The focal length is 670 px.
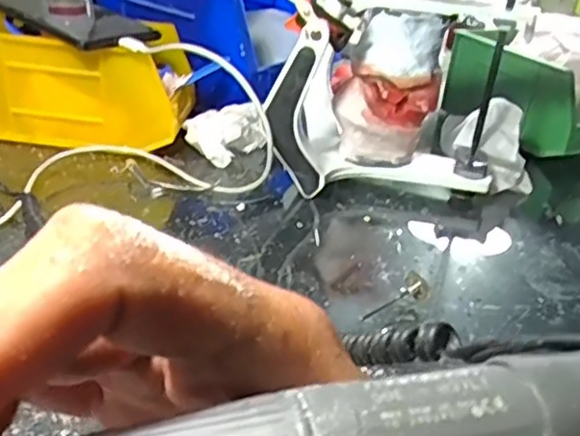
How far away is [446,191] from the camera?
55.8 cm

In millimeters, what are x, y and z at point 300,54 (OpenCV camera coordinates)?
(7, -107, 453)

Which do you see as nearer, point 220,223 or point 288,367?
point 288,367

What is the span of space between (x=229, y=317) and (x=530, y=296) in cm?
35.8

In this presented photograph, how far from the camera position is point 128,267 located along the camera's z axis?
103mm

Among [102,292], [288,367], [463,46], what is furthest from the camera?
[463,46]

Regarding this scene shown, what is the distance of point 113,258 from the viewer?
0.101m

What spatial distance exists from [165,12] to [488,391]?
610mm

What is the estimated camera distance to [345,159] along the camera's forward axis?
0.535 m

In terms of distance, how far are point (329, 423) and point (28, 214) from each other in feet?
1.276

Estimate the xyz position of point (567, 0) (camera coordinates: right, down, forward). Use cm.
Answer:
(58.1, -45.2, 143.7)

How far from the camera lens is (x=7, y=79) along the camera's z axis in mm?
536

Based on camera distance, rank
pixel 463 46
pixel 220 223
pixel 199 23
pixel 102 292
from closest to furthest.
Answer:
pixel 102 292 < pixel 220 223 < pixel 199 23 < pixel 463 46

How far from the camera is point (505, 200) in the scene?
57.3cm

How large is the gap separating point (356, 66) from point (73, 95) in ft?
0.732

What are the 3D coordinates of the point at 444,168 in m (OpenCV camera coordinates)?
(0.126, -0.040, 0.551)

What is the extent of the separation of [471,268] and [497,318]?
0.052 meters

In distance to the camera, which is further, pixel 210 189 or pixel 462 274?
pixel 210 189

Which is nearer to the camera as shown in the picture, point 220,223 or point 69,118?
point 220,223

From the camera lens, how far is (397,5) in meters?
0.494

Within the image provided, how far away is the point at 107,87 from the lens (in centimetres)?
53.4

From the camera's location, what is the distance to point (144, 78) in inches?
20.88

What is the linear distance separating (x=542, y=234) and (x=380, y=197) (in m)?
0.132
